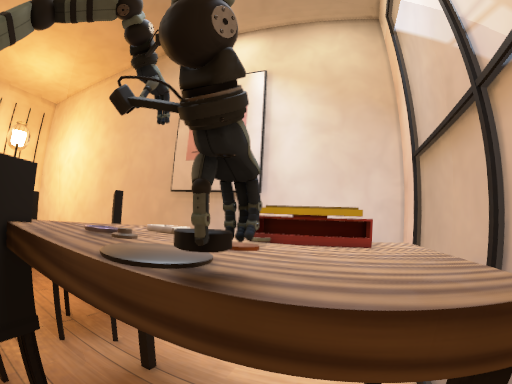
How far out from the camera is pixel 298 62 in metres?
2.237

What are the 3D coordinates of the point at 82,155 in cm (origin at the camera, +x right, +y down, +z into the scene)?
(-272.4, -57.3, 326.9)

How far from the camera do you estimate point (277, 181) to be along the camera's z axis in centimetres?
216.6

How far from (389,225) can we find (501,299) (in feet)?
6.189

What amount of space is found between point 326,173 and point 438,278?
184.4 centimetres

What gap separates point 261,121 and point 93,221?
2641 mm

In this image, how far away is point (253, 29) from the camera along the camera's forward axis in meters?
2.449

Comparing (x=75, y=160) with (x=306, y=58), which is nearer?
(x=306, y=58)

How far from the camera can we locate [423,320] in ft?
0.487

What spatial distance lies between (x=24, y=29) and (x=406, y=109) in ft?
6.922

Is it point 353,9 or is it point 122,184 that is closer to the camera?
point 353,9

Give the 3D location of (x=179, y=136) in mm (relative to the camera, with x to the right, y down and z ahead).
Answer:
(-816, -592, 2554)

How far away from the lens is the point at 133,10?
0.390 meters

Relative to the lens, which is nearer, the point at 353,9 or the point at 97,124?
the point at 353,9

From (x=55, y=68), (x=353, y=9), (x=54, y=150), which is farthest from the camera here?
(x=54, y=150)

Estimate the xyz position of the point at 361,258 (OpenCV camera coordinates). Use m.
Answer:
(0.204, 0.128, 0.445)

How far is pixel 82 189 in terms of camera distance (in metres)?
3.158

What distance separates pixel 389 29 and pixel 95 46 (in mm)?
3465

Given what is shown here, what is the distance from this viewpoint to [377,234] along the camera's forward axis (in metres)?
1.829

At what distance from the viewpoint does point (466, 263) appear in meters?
0.311

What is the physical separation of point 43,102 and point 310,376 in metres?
6.041

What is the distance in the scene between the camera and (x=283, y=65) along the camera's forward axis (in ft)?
7.501

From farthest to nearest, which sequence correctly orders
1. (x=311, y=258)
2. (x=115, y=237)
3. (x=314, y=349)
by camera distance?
(x=115, y=237)
(x=311, y=258)
(x=314, y=349)
